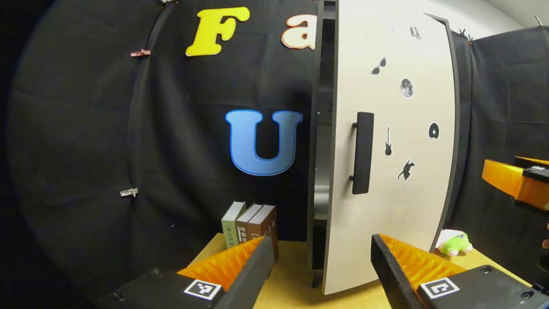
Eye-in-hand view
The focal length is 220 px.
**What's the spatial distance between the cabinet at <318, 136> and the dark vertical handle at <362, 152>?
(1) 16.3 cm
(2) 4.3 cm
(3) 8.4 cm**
(1) 16.3 cm

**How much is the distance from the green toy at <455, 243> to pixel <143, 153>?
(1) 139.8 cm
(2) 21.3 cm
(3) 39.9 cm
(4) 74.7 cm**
(1) 139.8 cm

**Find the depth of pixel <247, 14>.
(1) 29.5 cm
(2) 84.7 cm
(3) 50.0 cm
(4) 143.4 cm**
(2) 84.7 cm

